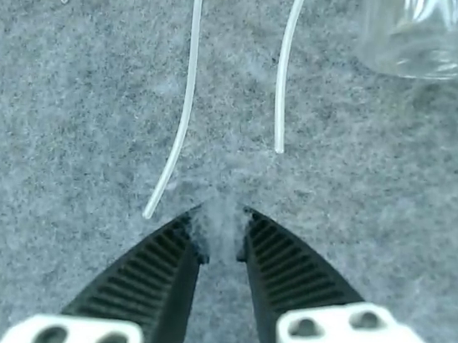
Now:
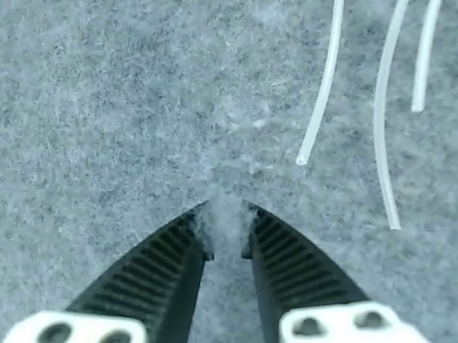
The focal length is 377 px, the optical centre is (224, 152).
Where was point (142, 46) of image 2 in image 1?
[64, 129]
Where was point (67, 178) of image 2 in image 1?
[11, 263]
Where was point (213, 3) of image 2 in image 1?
[120, 83]
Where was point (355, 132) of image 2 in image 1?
[256, 179]
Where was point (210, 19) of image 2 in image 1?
[119, 97]
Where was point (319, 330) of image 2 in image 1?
on the gripper
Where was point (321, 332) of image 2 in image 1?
on the gripper
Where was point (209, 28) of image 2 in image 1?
[119, 104]
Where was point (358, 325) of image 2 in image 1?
on the gripper
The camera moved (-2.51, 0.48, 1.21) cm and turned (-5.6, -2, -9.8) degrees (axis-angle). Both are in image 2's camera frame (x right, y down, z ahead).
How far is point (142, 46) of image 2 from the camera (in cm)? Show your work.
In image 1: (64, 129)
Lens distortion: small
With the camera's turn undone = (64, 129) rotated by (5.6, 2, 9.8) degrees = (86, 66)
Parallax in x = 86 - 142 = -56 px
Pixels from centre = 86 - 224 = -138 px
Depth = (focal length * move right - pixels from centre * move ahead) / parallax = (377 * (-2.51) - (-138) * 1.21) / (-56) = (-946.27 - (-166.98)) / (-56) = -779.29 / (-56) = 13.9 cm
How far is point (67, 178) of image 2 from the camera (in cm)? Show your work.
In image 1: (11, 263)
Lens distortion: small
With the camera's turn undone = (11, 263) rotated by (5.6, 2, 9.8) degrees = (20, 187)
Parallax in x = 20 - 67 = -47 px
Pixels from centre = 20 - 224 = -204 px
Depth = (focal length * move right - pixels from centre * move ahead) / parallax = (377 * (-2.51) - (-204) * 1.21) / (-47) = (-946.27 - (-246.84)) / (-47) = -699.43 / (-47) = 14.9 cm
